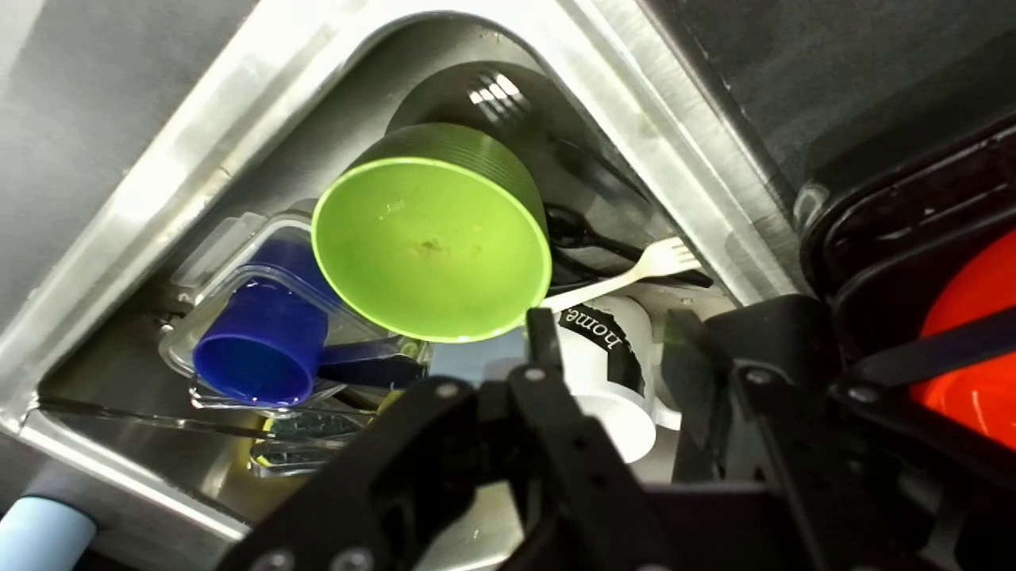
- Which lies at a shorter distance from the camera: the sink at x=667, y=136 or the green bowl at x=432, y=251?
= sink
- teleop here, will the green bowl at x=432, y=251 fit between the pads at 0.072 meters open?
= No.
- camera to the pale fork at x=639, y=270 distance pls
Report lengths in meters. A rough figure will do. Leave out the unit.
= 0.43
